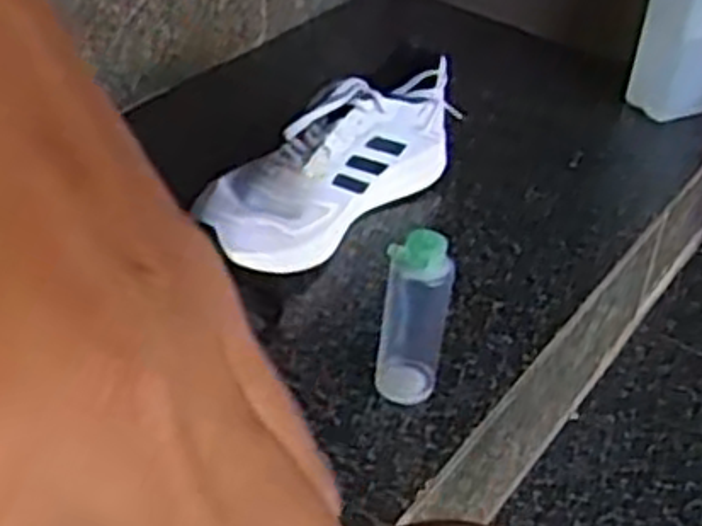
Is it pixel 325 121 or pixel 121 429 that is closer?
pixel 121 429

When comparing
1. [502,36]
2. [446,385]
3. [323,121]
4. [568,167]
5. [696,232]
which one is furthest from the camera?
[502,36]

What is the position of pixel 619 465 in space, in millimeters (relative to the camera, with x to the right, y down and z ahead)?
(246, 185, 973)

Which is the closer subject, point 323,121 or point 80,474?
point 80,474

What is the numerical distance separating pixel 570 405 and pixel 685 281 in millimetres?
296

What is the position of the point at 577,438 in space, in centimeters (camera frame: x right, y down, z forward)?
(21.1, 16.4, 99.4)

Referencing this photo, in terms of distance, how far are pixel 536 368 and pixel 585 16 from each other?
0.649m

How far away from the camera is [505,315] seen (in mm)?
886

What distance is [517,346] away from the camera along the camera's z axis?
85.3cm

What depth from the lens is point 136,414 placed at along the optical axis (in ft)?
0.385

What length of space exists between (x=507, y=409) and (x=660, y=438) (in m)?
0.257

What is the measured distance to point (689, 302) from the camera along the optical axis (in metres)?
1.169

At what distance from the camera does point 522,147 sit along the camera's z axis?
3.616 ft

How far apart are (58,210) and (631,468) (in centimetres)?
92.1

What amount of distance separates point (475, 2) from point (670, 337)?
1.903 feet

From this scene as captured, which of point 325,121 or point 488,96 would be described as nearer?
point 325,121

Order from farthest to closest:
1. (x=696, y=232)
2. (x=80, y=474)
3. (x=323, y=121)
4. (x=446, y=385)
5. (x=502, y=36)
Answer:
(x=502, y=36), (x=696, y=232), (x=323, y=121), (x=446, y=385), (x=80, y=474)

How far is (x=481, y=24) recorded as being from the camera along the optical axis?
1.404 meters

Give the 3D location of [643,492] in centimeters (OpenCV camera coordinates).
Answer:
(26.1, 20.5, 94.8)

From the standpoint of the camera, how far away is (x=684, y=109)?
1218 mm

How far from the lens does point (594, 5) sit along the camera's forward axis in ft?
4.294

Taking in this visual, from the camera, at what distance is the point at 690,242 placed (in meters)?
1.253

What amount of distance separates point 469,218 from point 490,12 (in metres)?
0.548
